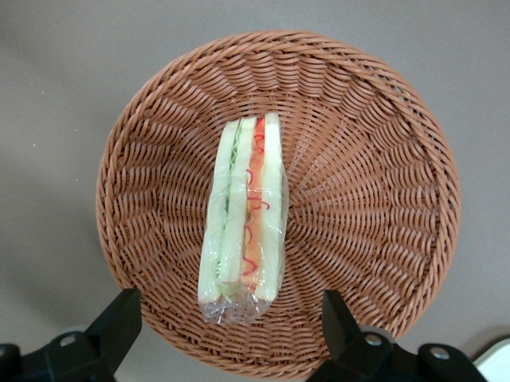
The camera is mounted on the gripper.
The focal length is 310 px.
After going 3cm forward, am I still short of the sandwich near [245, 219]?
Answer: yes
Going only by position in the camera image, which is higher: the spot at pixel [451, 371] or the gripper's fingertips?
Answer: In the camera image, the gripper's fingertips appear higher than the spot at pixel [451, 371].
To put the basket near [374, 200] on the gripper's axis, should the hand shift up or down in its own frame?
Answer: It's up in the gripper's frame.
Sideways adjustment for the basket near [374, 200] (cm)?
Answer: Roughly 11.9cm right for the basket near [374, 200].
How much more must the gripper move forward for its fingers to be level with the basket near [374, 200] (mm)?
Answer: It's 121mm.
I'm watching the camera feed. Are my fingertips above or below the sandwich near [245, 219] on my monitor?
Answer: In the image, the fingertips are below the sandwich near [245, 219].
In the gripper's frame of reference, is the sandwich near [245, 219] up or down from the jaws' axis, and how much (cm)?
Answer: Shift 3.0cm up.
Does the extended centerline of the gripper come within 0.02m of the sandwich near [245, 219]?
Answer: no
